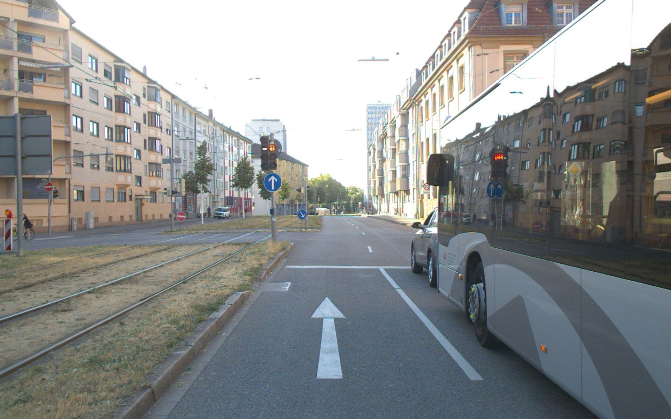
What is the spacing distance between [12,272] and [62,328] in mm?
8240

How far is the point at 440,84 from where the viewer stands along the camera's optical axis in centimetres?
4691

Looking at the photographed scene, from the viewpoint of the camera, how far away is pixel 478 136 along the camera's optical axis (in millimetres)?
6929

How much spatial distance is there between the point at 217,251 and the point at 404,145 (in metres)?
46.6

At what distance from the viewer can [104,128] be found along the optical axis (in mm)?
53714

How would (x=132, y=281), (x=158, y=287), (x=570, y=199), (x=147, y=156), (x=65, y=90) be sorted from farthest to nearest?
1. (x=147, y=156)
2. (x=65, y=90)
3. (x=132, y=281)
4. (x=158, y=287)
5. (x=570, y=199)

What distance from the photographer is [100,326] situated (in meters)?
7.53

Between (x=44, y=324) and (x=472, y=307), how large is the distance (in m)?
5.68

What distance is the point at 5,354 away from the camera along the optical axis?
20.7 feet

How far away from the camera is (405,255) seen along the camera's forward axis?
1881cm

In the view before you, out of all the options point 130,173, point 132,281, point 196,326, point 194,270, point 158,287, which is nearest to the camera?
point 196,326

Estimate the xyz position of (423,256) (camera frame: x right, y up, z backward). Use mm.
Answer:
(1969, -994, -12936)

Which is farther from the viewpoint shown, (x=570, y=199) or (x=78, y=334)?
(x=78, y=334)

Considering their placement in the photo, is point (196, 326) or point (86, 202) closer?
point (196, 326)

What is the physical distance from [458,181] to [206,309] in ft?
12.7

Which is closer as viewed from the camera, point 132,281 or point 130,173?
point 132,281

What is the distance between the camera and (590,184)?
7.57 m

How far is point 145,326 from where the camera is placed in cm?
710

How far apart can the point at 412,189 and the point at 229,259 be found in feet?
152

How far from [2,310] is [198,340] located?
15.5ft

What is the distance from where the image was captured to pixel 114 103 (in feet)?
185

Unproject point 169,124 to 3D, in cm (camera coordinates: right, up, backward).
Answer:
(-2128, 1041, -7458)

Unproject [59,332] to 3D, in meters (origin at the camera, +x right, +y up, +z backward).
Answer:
(-3.46, -1.48, -7.34)
